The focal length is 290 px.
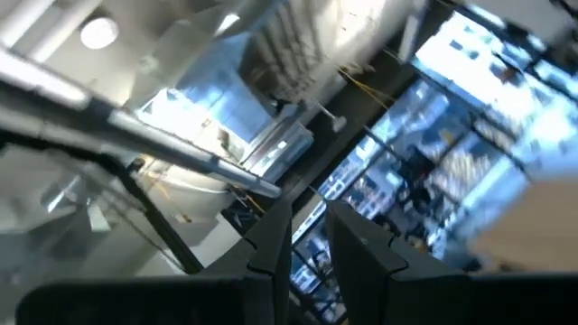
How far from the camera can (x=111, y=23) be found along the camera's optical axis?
5.850 feet

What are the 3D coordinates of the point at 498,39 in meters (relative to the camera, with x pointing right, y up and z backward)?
(2.886, 1.695, -3.975)

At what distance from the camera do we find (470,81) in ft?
13.661

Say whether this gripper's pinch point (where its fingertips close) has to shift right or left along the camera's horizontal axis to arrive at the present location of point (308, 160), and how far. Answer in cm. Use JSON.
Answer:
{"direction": "right", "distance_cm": 31.5}

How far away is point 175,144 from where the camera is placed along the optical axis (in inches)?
89.30

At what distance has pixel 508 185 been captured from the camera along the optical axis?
3975 millimetres

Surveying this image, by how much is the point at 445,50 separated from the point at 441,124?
1.083m

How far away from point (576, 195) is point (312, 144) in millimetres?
4171

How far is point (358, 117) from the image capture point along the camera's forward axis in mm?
4508

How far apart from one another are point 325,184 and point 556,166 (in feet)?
9.089

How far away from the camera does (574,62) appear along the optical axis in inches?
133.11

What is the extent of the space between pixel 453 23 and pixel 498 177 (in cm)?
228.0

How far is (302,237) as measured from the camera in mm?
4434

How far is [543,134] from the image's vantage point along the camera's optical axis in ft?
12.730

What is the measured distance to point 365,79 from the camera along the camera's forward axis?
4553 mm

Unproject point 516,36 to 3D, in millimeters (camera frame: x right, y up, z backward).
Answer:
(2935, 1622, -3723)

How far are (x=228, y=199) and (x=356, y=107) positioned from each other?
2374 millimetres

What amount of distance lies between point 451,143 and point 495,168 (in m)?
0.672

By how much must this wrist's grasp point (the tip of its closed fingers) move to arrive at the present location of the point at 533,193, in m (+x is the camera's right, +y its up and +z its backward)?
(0.445, -0.038, -0.429)

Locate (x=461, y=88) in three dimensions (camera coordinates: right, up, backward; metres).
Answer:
(2.516, 1.081, -4.196)

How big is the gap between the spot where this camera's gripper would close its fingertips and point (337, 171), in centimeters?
445.0

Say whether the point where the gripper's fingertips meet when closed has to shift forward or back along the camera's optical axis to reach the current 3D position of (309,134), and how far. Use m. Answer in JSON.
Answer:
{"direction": "forward", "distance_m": 4.403}
